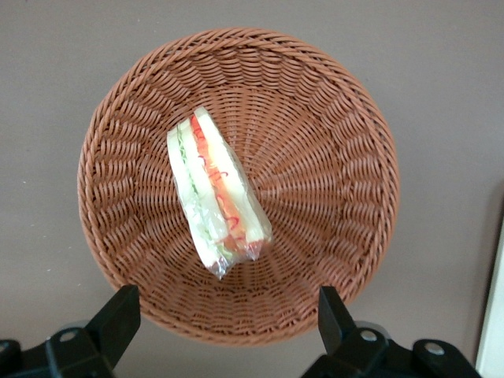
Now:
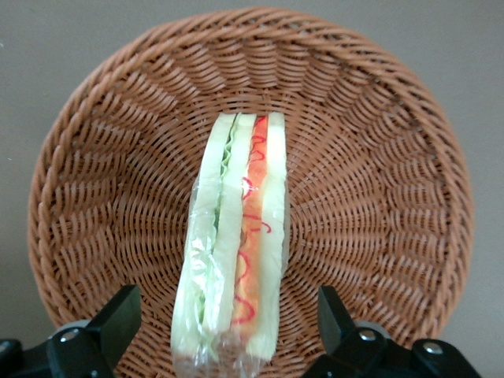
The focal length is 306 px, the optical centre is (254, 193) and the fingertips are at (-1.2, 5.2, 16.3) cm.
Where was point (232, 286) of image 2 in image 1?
[220, 215]
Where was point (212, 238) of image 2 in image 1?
[196, 199]
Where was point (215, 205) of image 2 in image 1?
[190, 181]
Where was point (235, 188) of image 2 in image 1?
[196, 166]
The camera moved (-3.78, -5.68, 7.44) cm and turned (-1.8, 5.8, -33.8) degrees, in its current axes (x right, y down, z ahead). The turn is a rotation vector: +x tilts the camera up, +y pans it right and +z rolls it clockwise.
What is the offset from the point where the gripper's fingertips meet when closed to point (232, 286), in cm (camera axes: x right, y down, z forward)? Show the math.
Same point in image 1: (220, 215)
Lens distortion: small
Corrected for the turn = (220, 215) rotated by (1.8, -5.8, 33.8) degrees = (186, 174)
Disparity in y = 174 − 286 = -112 px
Pixels from centre = 174 − 193 = -19 px
Depth = (focal length × move down − pixels from centre × move ahead) ÷ disparity = (306 × (-5.68) − (-19) × 7.44) ÷ (-112) = (-1738.08 − (-141.36)) ÷ (-112) = -1596.72 ÷ (-112) = 14.3 cm
Right of the camera = (x − centre x) × depth ÷ focal length = (232 − 254) × 14.3 ÷ 306 = -1.0 cm
Down from the camera = (y − centre y) × depth ÷ focal length = (286 − 193) × 14.3 ÷ 306 = 4.3 cm
From the fingertips = (right, down, depth) − fingertips = (-1.0, 4.3, 14.3) − (-1.2, 5.2, 16.3) = (0.2, -0.9, -2.0) cm
Between the fingers? maybe
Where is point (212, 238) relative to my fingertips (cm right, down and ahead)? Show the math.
Same point in image 1: (196, 199)
Lens distortion: small
Corrected for the turn = (196, 199) rotated by (1.8, -5.8, 33.8) degrees = (174, 147)
Disparity in y = 147 − 238 = -91 px
Pixels from centre = 147 − 193 = -46 px
Depth = (focal length × move down − pixels from centre × move ahead) ÷ disparity = (306 × (-5.68) − (-46) × 7.44) ÷ (-91) = (-1738.08 − (-342.24)) ÷ (-91) = -1395.84 ÷ (-91) = 15.3 cm
Right of the camera = (x − centre x) × depth ÷ focal length = (212 − 254) × 15.3 ÷ 306 = -2.1 cm
Down from the camera = (y − centre y) × depth ÷ focal length = (238 − 193) × 15.3 ÷ 306 = 2.2 cm
From the fingertips = (right, down, depth) − fingertips = (-2.1, 2.2, 15.3) − (-1.2, 5.2, 16.3) = (-0.9, -3.0, -1.0) cm
Between the fingers? no
